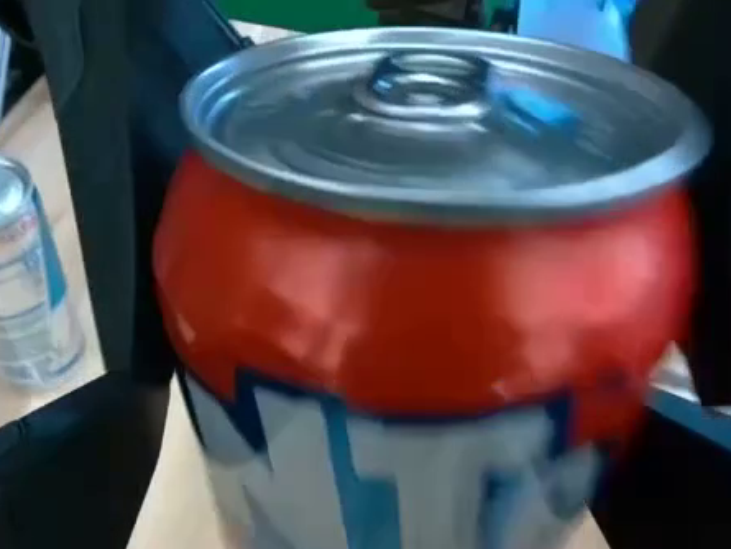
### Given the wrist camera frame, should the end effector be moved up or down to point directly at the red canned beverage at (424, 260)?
Up.

